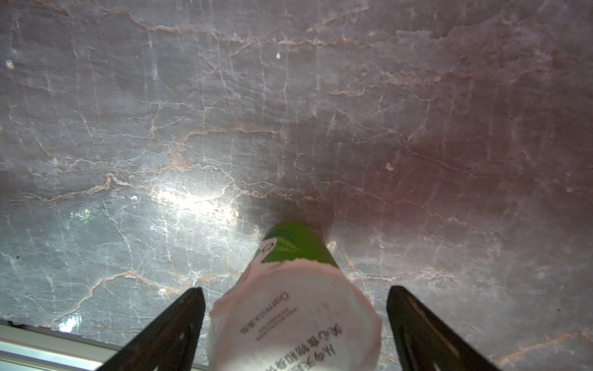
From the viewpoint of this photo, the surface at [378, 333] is 8.4 cm away.
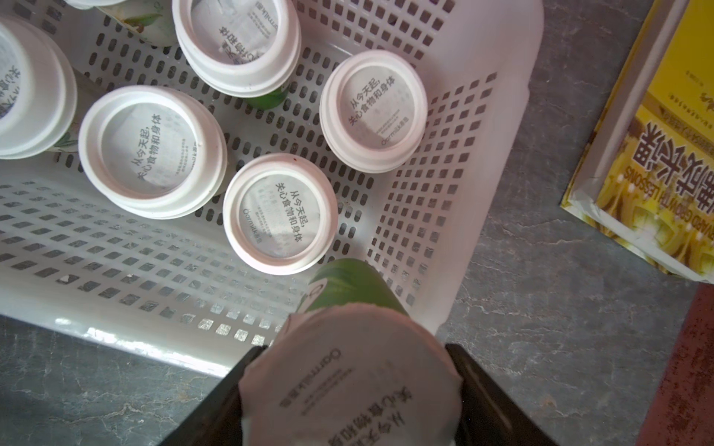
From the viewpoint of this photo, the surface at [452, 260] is 14.9 cm away.
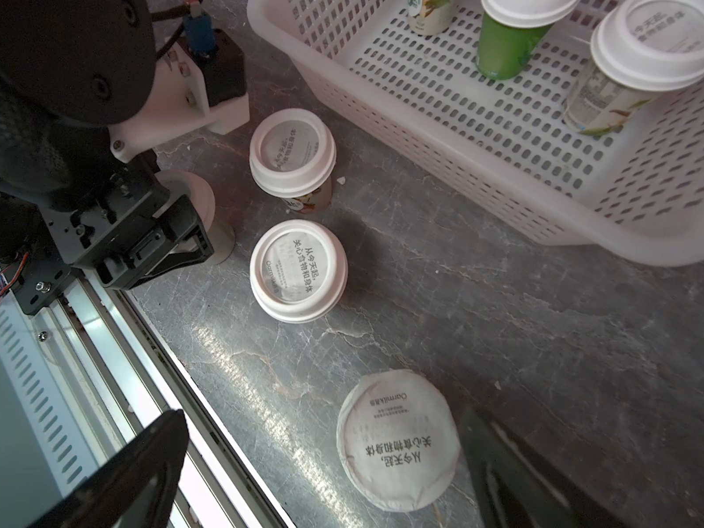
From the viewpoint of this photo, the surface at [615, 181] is 26.6 cm away.
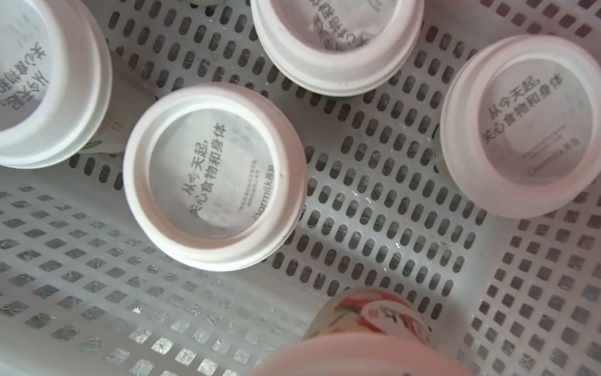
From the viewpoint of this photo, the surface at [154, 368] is 14.6 cm away.
